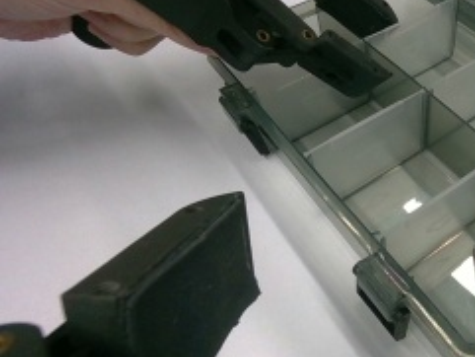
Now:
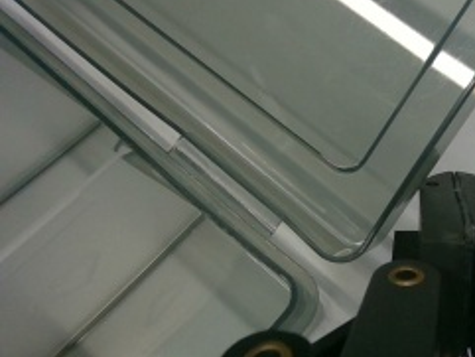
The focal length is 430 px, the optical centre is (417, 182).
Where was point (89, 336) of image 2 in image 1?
out of view
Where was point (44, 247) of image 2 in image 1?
out of view
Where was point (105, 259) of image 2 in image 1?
out of view
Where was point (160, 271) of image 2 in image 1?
out of view
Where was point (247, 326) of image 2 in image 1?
out of view
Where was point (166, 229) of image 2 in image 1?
out of view
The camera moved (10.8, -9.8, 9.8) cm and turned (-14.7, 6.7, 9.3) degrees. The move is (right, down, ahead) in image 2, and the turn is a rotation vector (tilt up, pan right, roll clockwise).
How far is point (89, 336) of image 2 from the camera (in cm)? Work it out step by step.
Match in image 1: out of view, so can't triangulate
Depth ≈ 11.2 cm
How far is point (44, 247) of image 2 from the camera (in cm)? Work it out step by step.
Match in image 1: out of view, so can't triangulate
Depth ≈ 8.5 cm
